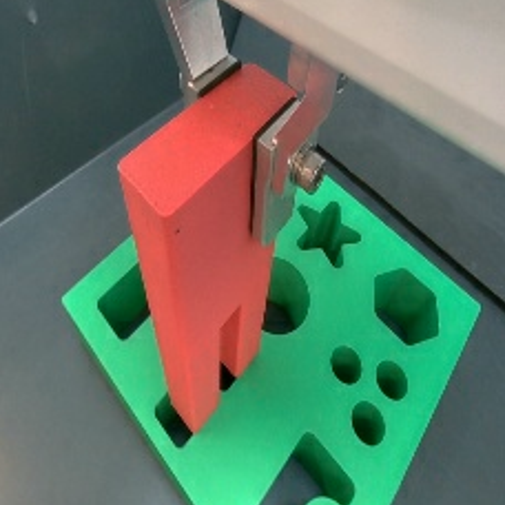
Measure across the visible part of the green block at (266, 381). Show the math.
Real size ≈ 23.9 cm
Endpoints: (159, 453), (436, 269)
Size in pixels = √((436 − 159)² + (453 − 269)²) = 333 px
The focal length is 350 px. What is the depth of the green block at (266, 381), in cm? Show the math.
Depth = focal length × real size ÷ size in pixels = 350 × 23.9 ÷ 333 = 25.1 cm
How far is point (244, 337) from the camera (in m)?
0.200
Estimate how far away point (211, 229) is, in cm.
11.9
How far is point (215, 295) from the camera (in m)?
0.146
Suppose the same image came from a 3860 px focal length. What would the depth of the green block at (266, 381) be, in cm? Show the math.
Depth = focal length × real size ÷ size in pixels = 3860 × 23.9 ÷ 333 = 277.0 cm
